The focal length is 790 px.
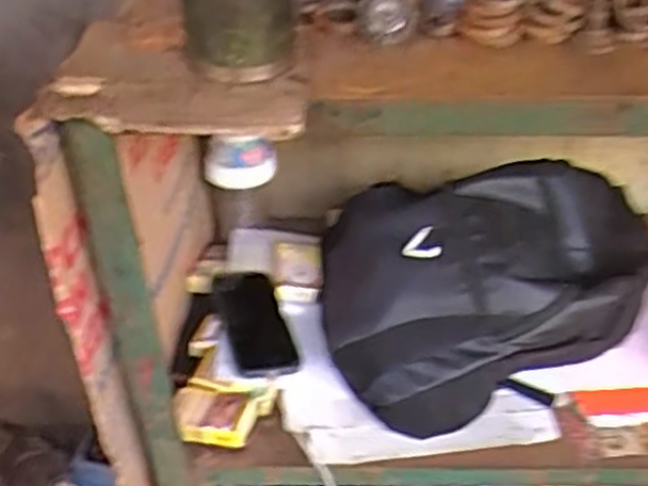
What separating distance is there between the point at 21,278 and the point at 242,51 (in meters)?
0.925

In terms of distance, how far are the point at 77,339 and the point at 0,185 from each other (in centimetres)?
67.0

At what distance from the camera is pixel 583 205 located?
3.159ft

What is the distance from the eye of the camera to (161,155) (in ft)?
2.993

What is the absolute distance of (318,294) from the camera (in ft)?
3.321

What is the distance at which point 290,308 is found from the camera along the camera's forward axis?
1.021 meters

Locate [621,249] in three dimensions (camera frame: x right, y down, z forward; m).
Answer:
(0.355, 0.008, 0.919)

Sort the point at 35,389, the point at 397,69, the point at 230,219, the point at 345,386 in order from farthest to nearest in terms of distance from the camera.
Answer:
1. the point at 35,389
2. the point at 230,219
3. the point at 345,386
4. the point at 397,69

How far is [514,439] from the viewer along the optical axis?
2.829 feet

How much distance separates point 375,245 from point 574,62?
32.9 centimetres

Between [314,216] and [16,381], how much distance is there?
2.202 ft

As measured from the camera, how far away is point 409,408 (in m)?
0.828

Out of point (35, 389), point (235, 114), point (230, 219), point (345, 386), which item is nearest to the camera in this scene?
point (235, 114)

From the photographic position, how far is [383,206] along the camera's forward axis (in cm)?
95.8

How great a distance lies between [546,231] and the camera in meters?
0.879

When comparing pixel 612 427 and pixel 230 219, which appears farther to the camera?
pixel 230 219

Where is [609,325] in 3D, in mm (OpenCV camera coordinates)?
(305, 88, 825)

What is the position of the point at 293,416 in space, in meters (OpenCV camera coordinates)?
(-0.034, 0.193, 0.878)

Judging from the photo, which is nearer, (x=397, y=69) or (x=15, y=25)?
(x=397, y=69)

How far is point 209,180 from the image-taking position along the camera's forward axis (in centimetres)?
106.1

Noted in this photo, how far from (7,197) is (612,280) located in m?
0.931

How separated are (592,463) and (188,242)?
0.551 m

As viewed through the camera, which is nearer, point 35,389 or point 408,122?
point 408,122
